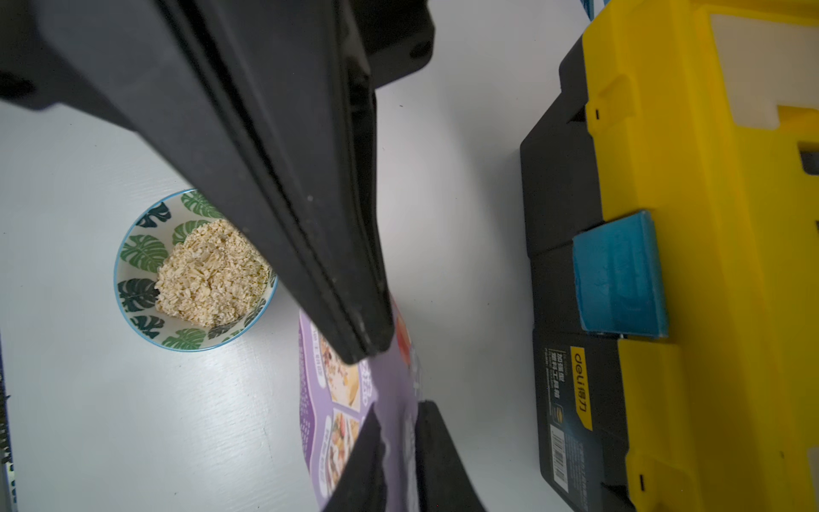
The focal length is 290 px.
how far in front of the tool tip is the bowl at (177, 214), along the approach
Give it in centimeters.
17 centimeters
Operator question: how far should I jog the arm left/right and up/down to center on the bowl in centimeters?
19 centimeters left / 0 centimeters up
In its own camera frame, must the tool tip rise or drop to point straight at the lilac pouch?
Up
